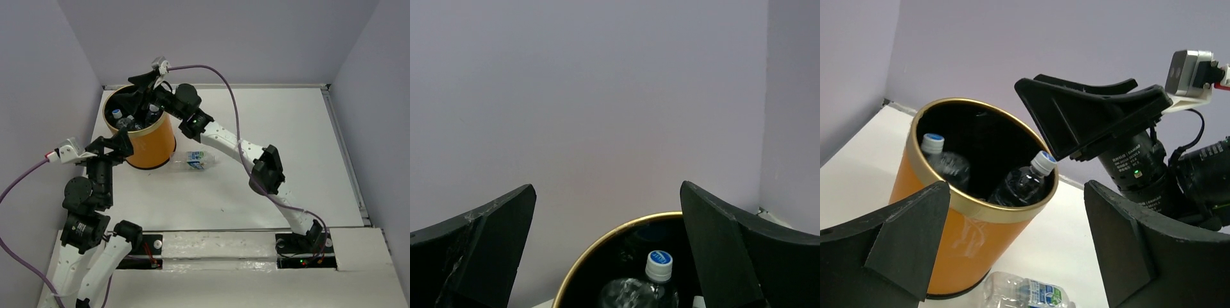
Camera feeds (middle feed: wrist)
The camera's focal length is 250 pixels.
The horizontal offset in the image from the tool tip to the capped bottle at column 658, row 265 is 5.4 centimeters to the right.
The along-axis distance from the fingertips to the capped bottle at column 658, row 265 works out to 0.8 centimeters.
